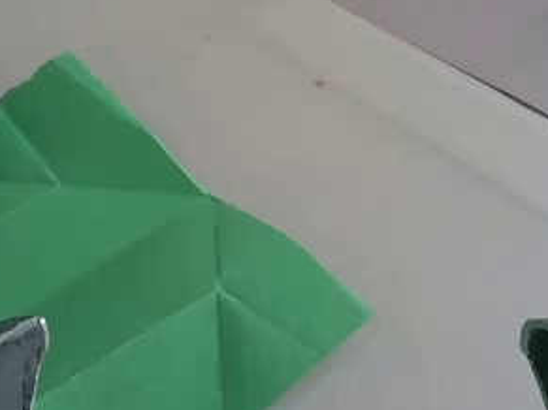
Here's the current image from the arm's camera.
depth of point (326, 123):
27.6 centimeters
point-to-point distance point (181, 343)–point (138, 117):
9.8 centimeters
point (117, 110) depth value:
25.9 centimeters
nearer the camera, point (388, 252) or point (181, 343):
Point (181, 343)
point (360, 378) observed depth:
19.4 centimeters
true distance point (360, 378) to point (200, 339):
4.4 centimeters
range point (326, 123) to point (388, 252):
6.7 centimeters
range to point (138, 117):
26.2 centimeters
